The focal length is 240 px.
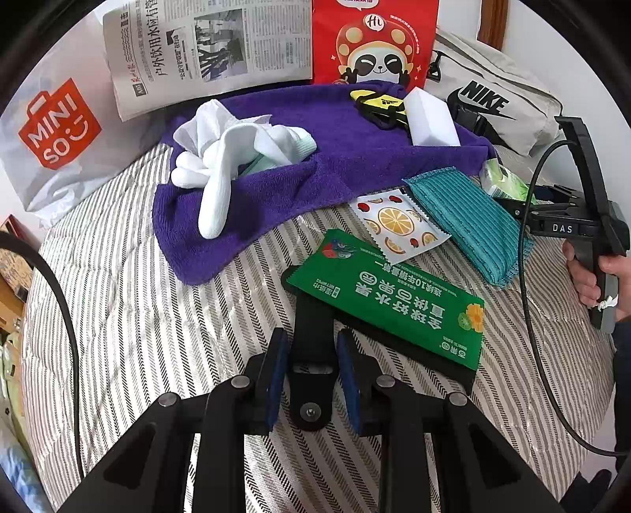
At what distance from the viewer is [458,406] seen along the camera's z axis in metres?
0.061

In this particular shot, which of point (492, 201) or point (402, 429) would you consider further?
point (492, 201)

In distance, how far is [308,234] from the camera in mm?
166

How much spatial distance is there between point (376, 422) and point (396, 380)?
0.059 ft

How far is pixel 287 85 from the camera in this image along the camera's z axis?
0.867ft

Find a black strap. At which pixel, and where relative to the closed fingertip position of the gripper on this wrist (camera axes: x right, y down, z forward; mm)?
[312,335], offset (0, -3, -8)

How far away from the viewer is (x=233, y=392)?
0.231 feet

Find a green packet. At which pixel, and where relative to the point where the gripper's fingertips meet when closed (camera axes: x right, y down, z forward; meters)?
(388,292), offset (0.046, -0.024, 0.007)

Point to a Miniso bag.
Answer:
(58, 130)

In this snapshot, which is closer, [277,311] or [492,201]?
[277,311]

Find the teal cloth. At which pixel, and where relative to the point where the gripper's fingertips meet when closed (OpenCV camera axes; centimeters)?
(465, 221), offset (11.8, -7.5, 2.5)

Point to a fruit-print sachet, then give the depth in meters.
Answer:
(398, 225), 0.167 meters

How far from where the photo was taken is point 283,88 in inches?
10.09

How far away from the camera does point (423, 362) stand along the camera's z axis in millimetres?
118

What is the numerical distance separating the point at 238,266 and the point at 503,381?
7.51 inches

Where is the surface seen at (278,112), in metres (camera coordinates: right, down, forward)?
(-0.044, -0.211, 0.265)

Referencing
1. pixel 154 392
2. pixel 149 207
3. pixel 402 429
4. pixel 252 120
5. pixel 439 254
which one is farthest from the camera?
pixel 252 120

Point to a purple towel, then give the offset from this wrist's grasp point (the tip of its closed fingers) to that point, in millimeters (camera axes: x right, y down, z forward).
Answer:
(276,178), offset (-22, -95, 14)

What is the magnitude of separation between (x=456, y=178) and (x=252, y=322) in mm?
218

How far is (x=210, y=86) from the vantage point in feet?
0.707

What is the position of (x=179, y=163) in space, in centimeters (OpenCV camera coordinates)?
(-9.6, -8.0, 14.3)

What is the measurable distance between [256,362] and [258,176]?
4.23 inches

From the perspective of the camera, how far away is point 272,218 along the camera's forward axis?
0.164 metres
